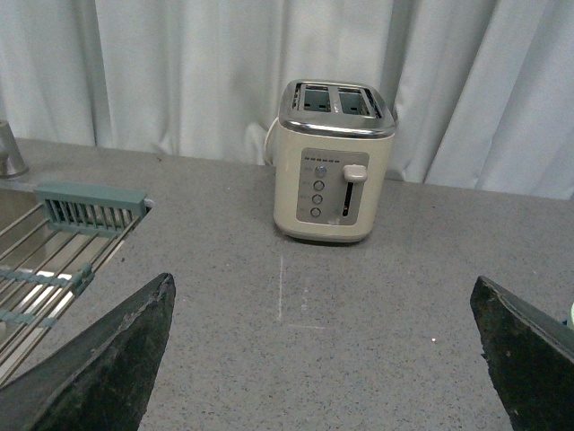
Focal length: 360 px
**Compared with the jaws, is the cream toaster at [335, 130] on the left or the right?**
right

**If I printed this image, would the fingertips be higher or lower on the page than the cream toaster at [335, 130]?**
lower

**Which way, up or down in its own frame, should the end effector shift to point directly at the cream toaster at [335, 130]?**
down

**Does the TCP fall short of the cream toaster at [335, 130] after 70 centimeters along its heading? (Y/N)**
N

